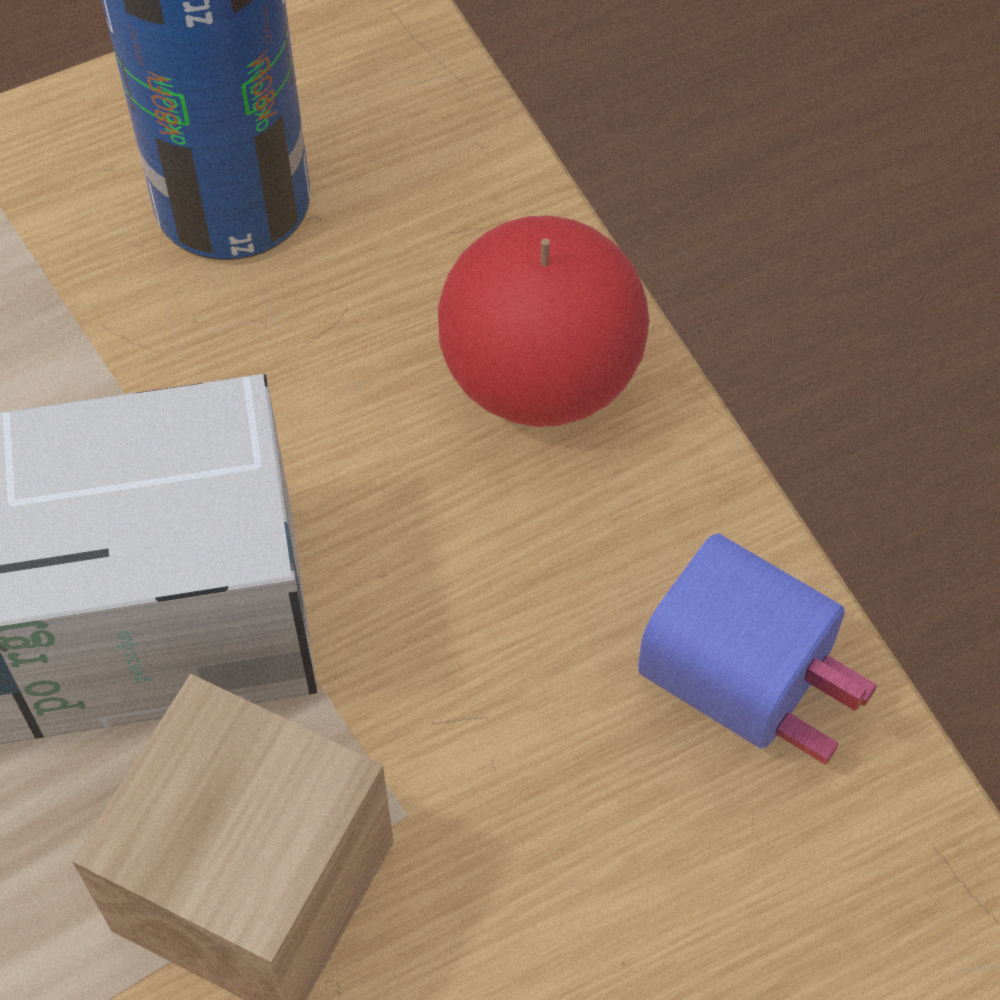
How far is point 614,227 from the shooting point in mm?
1746

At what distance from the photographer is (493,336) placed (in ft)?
1.891

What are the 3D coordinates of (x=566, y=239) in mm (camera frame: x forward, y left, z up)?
(584, -20, 78)

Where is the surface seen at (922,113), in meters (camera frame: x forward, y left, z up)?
(1.811, -0.391, 0.358)

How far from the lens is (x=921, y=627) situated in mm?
1548

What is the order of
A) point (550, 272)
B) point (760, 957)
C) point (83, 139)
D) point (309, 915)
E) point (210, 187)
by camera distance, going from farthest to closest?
point (83, 139)
point (210, 187)
point (550, 272)
point (760, 957)
point (309, 915)

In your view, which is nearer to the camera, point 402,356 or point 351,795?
point 351,795

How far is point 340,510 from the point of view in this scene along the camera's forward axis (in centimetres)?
60.5

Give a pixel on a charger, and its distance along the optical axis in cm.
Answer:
(749, 647), 53.9 cm

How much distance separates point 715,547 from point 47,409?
190 millimetres

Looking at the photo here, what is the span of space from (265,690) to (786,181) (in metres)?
1.296

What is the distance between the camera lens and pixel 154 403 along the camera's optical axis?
0.537 meters

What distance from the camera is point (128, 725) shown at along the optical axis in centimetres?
56.9

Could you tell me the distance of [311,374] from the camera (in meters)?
0.630

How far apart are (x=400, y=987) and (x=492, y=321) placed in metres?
0.192

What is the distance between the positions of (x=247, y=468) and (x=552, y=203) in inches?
7.36

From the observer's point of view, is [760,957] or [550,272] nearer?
[760,957]

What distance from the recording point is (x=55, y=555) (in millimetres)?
513
